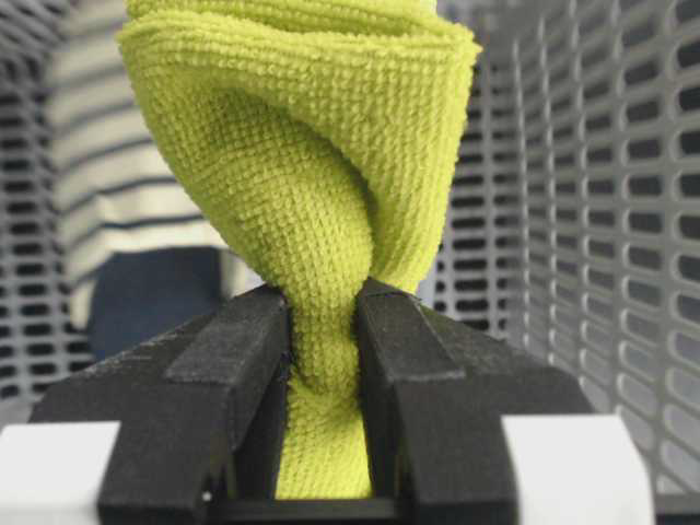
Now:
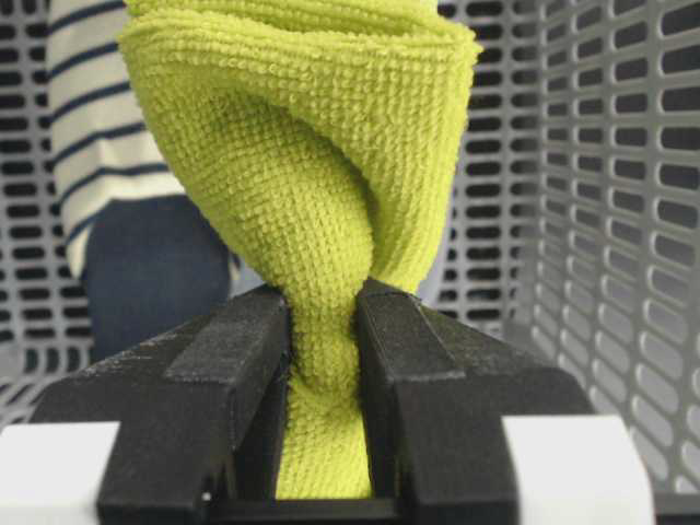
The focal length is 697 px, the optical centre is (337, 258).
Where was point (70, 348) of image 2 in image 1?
hidden
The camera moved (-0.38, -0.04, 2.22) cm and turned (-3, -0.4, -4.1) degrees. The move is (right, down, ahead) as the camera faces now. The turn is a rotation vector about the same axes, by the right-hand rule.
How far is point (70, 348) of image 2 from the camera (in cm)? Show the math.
In image 1: hidden, so can't triangulate
Depth: about 47.0 cm
